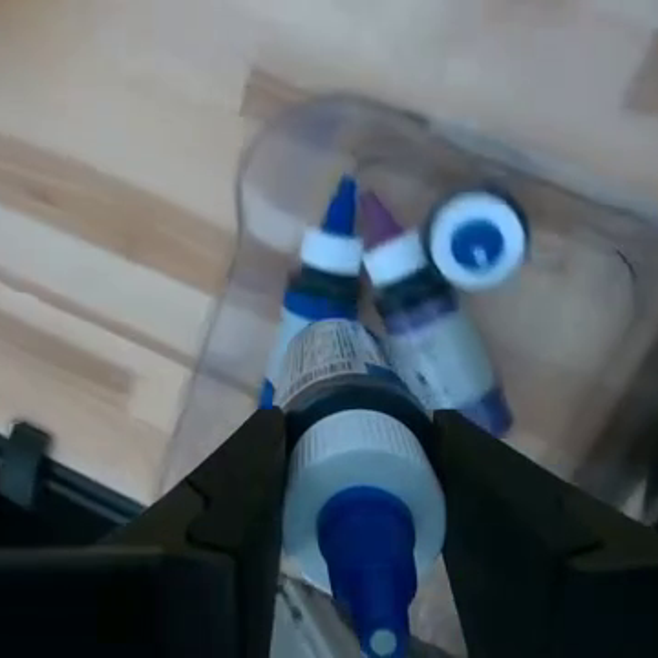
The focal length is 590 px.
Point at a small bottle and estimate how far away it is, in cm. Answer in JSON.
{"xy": [324, 282], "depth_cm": 25.8}
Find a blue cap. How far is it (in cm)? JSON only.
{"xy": [364, 520], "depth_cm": 8.1}
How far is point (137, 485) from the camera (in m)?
0.359
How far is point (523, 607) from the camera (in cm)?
6.7
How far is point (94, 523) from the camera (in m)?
0.379
